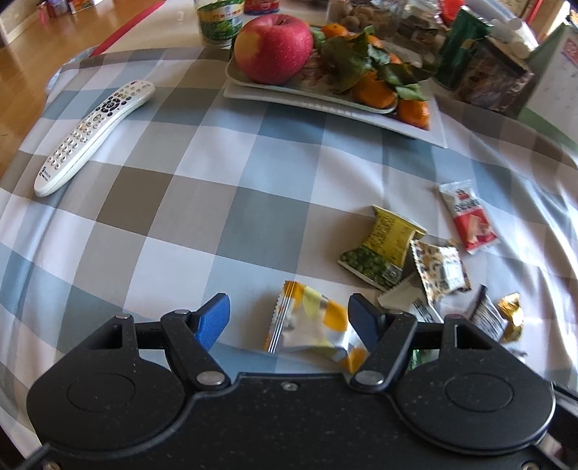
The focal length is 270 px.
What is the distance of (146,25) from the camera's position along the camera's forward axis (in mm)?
362

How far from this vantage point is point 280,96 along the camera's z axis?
0.25 metres

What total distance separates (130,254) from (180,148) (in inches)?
4.48

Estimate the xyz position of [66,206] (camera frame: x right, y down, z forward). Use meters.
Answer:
(-0.234, -0.030, 0.206)

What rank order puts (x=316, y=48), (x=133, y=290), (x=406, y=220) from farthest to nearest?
(x=316, y=48) → (x=406, y=220) → (x=133, y=290)

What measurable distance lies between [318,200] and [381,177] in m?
0.07

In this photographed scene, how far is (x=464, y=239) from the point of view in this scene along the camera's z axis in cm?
22.5

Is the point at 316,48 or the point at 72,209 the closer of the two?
the point at 72,209

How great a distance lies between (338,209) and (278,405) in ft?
0.63

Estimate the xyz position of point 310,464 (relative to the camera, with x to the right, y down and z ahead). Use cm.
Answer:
(0.4, 4.2, 3.6)

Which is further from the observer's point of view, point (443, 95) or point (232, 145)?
point (443, 95)

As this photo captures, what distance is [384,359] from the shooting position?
6.9cm

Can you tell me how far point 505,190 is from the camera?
10.26 inches

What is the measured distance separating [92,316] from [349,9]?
0.58m

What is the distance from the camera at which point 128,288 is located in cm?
18.6

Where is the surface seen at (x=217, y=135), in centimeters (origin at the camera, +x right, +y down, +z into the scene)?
(-7.4, -10.1, 25.0)

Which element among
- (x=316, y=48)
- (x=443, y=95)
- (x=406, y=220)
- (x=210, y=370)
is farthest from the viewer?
(x=443, y=95)

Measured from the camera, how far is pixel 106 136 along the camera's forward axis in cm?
23.2

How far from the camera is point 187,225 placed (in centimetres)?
21.2

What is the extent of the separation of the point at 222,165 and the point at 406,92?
0.20 m

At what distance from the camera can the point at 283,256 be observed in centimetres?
20.9

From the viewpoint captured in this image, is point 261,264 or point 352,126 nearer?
point 261,264

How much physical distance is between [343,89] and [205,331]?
0.24 m
